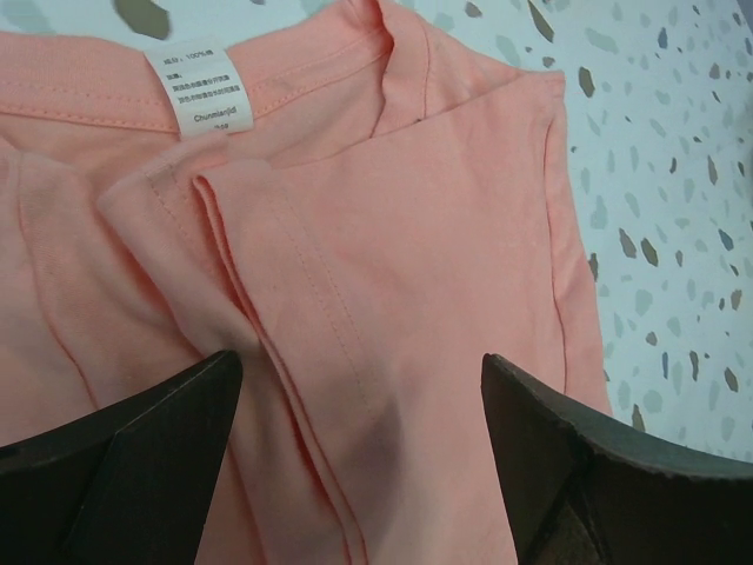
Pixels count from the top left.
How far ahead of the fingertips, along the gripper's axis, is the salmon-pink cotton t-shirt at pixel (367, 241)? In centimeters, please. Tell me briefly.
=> 5.0 centimeters in the pointing direction.
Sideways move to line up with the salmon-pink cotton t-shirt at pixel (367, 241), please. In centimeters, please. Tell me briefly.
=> Maybe 0.2 centimeters to the right.
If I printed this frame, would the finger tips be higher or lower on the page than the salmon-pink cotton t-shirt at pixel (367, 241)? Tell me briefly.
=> In the frame, the finger tips appear lower than the salmon-pink cotton t-shirt at pixel (367, 241).
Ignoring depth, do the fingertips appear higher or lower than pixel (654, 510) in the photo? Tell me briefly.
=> The fingertips are higher in the photo.
